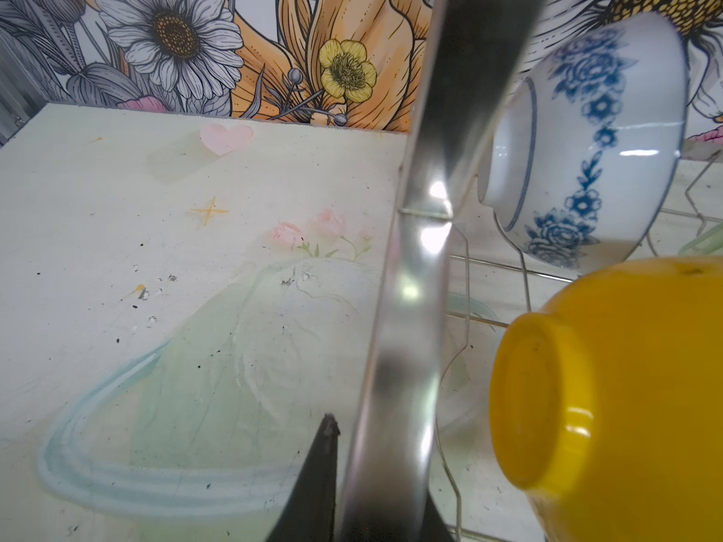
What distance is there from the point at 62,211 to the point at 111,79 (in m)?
0.174

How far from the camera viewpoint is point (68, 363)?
184mm

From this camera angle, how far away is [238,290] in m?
0.217

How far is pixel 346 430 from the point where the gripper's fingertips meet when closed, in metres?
0.090

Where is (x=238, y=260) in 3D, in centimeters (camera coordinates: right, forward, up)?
(-9.4, 23.0, 0.8)

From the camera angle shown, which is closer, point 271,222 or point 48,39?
point 271,222

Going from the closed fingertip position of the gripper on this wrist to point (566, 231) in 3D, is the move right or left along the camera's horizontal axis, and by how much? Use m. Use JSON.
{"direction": "right", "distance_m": 0.087}

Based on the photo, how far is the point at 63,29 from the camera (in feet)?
0.938

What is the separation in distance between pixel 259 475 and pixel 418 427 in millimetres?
139

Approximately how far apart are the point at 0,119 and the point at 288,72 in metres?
0.304

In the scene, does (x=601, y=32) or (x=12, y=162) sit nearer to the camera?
(x=601, y=32)

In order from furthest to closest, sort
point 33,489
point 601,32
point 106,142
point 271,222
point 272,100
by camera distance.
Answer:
point 272,100 → point 106,142 → point 271,222 → point 33,489 → point 601,32

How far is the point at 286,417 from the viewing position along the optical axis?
179 mm

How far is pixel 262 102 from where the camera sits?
13.29 inches

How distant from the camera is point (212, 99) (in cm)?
33.7

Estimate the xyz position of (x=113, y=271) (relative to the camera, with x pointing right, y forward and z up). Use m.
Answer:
(-0.178, 0.217, 0.000)

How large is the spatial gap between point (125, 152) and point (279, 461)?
0.289 metres

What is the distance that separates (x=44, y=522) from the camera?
14.8 centimetres

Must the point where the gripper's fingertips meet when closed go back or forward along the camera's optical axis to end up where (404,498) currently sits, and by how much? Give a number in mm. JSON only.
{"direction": "back", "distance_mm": 37}

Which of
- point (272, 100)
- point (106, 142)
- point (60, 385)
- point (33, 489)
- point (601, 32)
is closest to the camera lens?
point (601, 32)

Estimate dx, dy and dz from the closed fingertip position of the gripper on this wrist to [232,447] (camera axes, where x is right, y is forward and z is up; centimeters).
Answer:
(-6.9, 7.4, -4.2)

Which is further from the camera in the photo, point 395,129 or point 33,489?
point 395,129

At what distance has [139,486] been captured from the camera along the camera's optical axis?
158 mm

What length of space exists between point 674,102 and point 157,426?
267 millimetres

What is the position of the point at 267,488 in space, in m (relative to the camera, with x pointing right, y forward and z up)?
(-0.049, 0.161, -0.105)

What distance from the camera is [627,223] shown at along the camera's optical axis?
117 millimetres

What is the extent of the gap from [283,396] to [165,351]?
8.0cm
